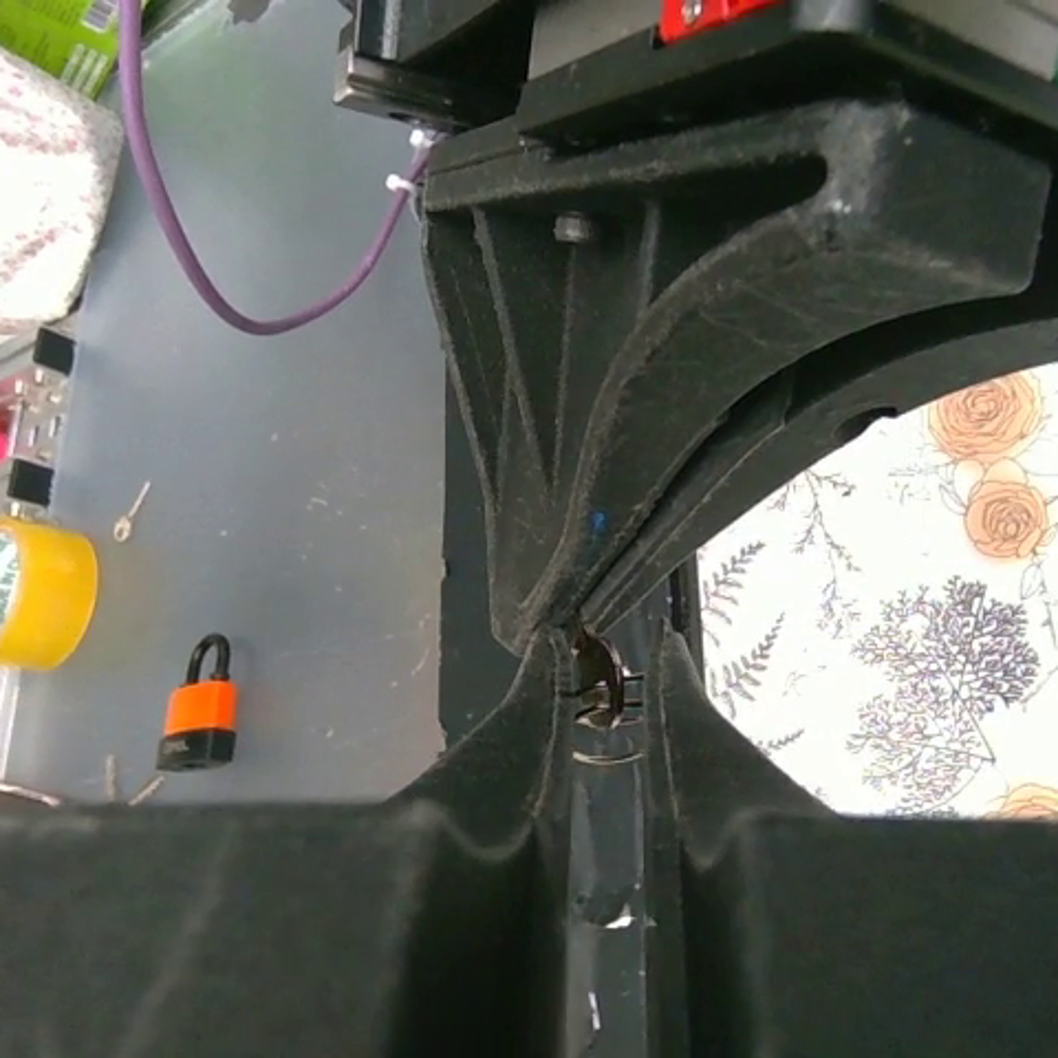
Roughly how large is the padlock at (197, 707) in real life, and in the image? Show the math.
Real span ≈ 7.1 cm
Edge pixels: (195, 767), (201, 639)
Span in pixels = √((201 - 195)² + (767 - 639)²) = 128 px
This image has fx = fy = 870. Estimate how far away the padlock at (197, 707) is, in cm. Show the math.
Distance = focal length × real span / span in pixels = 870 × 7.1 / 128 = 48.3 cm
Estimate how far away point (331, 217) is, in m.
0.53
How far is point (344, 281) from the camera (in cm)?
51.0
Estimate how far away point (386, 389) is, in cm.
46.6
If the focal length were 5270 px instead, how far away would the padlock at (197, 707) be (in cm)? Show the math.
Distance = focal length × real span / span in pixels = 5270 × 7.1 / 128 = 292.3 cm
